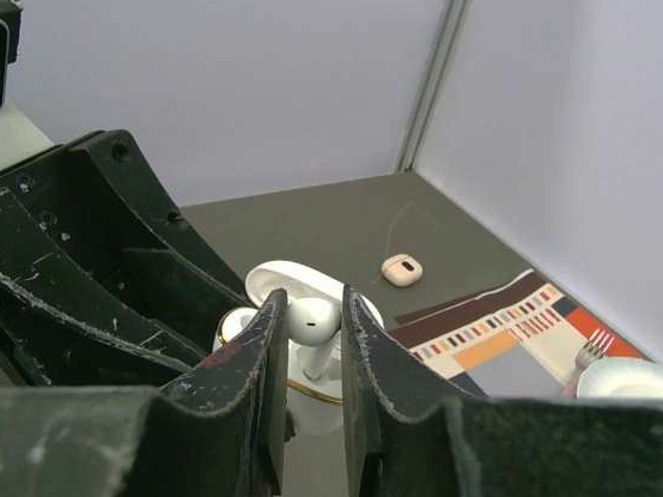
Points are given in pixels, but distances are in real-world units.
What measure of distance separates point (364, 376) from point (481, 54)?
79.7cm

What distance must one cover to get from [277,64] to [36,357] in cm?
59.6

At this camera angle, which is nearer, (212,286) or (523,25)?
(212,286)

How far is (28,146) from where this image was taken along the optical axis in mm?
166

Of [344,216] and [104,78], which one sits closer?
[104,78]

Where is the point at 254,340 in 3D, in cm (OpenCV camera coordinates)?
(-1.7, 2.0, 10.2)

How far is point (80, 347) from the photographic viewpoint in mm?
155

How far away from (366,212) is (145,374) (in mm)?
618

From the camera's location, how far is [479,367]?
538 mm

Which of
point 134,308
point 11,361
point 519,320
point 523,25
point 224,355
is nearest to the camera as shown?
point 224,355

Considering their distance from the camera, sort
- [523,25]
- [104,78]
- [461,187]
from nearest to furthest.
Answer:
[104,78] < [523,25] < [461,187]

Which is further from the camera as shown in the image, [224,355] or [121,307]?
[121,307]

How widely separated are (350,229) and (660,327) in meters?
0.441

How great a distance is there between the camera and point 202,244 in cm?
18.5

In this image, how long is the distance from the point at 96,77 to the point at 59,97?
0.049 meters

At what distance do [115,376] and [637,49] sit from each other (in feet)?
2.252

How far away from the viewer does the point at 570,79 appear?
0.654 meters

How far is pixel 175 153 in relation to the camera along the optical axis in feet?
2.181

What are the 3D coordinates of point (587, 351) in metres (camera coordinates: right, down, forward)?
(0.315, 0.127, 0.578)

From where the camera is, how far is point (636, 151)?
60.5 centimetres

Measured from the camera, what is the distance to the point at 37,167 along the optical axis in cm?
15.9

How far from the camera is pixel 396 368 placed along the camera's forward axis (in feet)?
0.288

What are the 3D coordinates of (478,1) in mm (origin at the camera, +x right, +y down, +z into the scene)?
(238, -401, 748)
